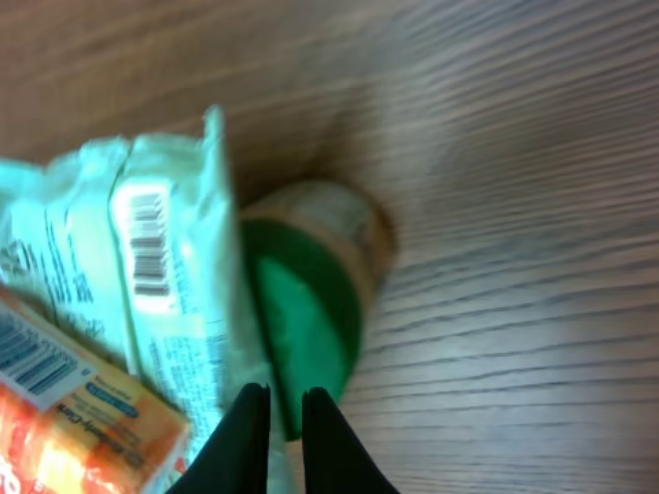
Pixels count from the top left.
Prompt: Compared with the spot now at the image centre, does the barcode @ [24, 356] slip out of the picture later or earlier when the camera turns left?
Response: Later

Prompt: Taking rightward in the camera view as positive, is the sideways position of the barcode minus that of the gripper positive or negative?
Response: Negative

